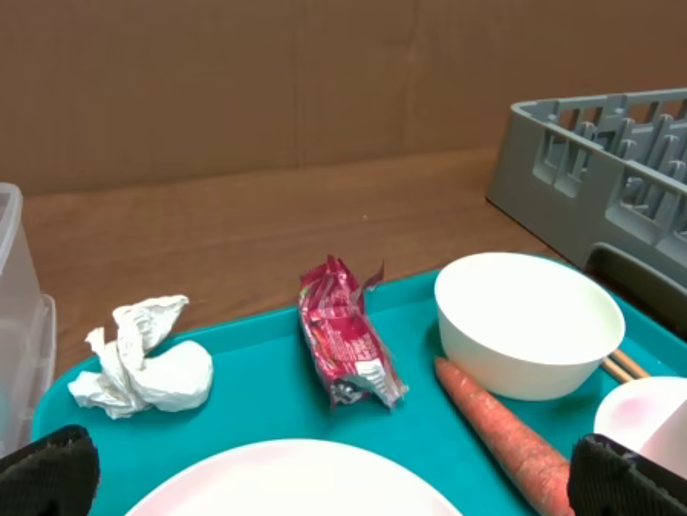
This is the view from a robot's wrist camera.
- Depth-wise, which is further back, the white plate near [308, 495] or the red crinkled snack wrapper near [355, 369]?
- the red crinkled snack wrapper
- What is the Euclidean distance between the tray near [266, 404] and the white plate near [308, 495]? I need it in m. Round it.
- 0.07 m
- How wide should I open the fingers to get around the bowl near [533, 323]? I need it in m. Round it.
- 0.11 m
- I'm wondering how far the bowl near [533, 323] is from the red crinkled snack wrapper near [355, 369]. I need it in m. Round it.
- 0.14 m
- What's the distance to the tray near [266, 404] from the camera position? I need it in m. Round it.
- 0.31 m
